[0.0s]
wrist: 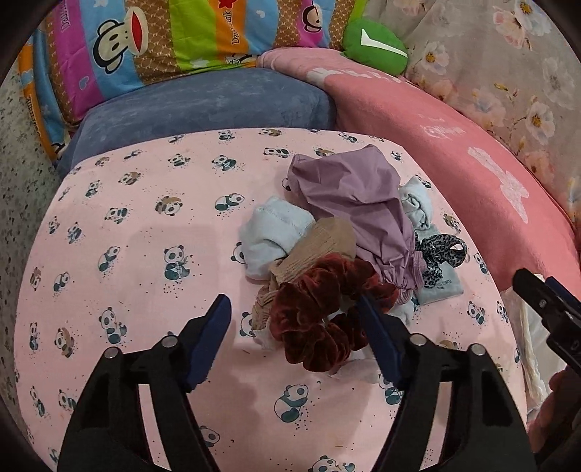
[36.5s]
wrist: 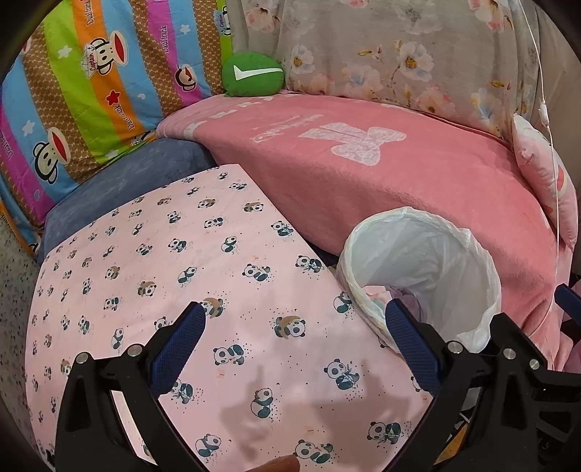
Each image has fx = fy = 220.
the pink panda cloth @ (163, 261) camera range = 30.6 centimetres
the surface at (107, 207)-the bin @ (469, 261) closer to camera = The bin @ (469, 261)
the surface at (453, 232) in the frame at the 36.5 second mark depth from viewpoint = 30.8 centimetres
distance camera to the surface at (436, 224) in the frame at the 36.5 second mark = 32.8 centimetres
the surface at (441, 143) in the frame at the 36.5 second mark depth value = 50.5 centimetres
